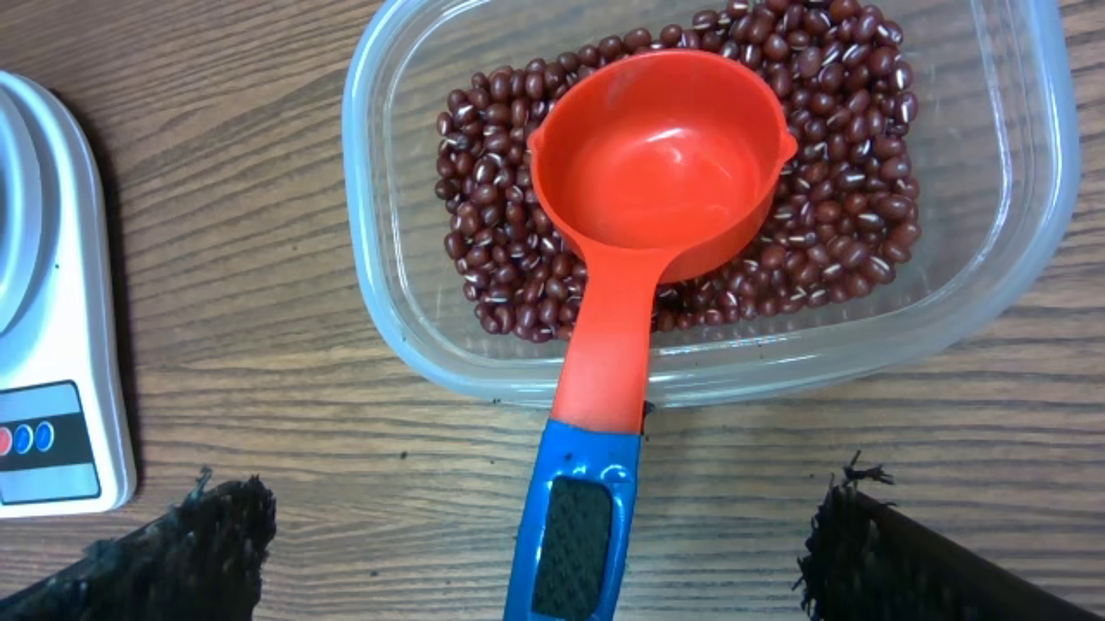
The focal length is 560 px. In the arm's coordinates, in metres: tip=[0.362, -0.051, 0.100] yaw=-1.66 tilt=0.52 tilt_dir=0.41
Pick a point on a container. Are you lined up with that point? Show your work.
Container: at (995, 128)
Spot straight below the gripper: (575, 479)
Gap right in the image ≈ 0.084 m
Gap up in the image ≈ 0.074 m
Image right, in the arm's axes = (cos(yaw), sin(yaw)) = (cos(-1.66), sin(-1.66)) = (-0.089, -0.996)
Image up, in the arm's axes = (-sin(yaw), cos(yaw)) = (0.996, -0.089)
Move = gap right × image right + gap up × image up = 0.084 × (-0.089, -0.996) + 0.074 × (0.996, -0.089) = (0.066, -0.090) m
Target = tip + move = (0.362, -0.051) + (0.066, -0.090) = (0.428, -0.141) m
Length of the move = √(0.066² + (-0.090)²) = 0.112 m
Lined up (within 0.02 m)? 0.112 ≥ 0.02, so no
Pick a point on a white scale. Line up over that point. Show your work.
White scale: at (66, 457)
Spot straight below the gripper: (575, 479)
Gap right in the image ≈ -0.256 m
Gap up in the image ≈ -0.032 m, ignoring height (the point only appears above the landing spot because of the viewpoint)
Image right, in the arm's axes = (cos(yaw), sin(yaw)) = (cos(-1.66), sin(-1.66)) = (-0.089, -0.996)
Image up, in the arm's axes = (-sin(yaw), cos(yaw)) = (0.996, -0.089)
Move = gap right × image right + gap up × image up = -0.256 × (-0.089, -0.996) + (-0.032) × (0.996, -0.089) = (-0.009, 0.258) m
Target = tip + move = (0.362, -0.051) + (-0.009, 0.258) = (0.353, 0.207) m
Length of the move = √((-0.009)² + 0.258²) = 0.258 m
Lined up before the move (within 0.02 m)? 0.258 ≥ 0.02, so no
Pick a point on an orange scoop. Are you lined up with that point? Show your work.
Orange scoop: at (662, 145)
Spot straight below the gripper: (575, 479)
Gap right in the image ≈ 0.012 m
Gap up in the image ≈ 0.086 m
Image right, in the arm's axes = (cos(yaw), sin(yaw)) = (cos(-1.66), sin(-1.66)) = (-0.089, -0.996)
Image up, in the arm's axes = (-sin(yaw), cos(yaw)) = (0.996, -0.089)
Move = gap right × image right + gap up × image up = 0.012 × (-0.089, -0.996) + 0.086 × (0.996, -0.089) = (0.085, -0.020) m
Target = tip + move = (0.362, -0.051) + (0.085, -0.020) = (0.447, -0.071) m
Length of the move = √(0.085² + (-0.020)²) = 0.087 m
Lined up (within 0.02 m)? 0.087 ≥ 0.02, so no
